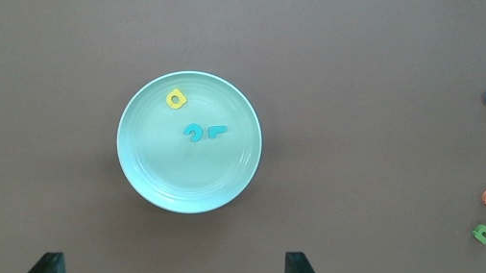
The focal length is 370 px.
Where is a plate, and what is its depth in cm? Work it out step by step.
Position in the image: (189, 130)
Edge pixels: (117, 142), (261, 142)
Size in the image = 261 - 117 = 144 px
True size: about 19.6 cm
Depth = focal length * true size / size in the image = 370 * 19.6 / 144 = 50.4 cm
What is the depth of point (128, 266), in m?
0.56
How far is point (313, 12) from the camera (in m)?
0.51
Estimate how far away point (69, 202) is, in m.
0.54
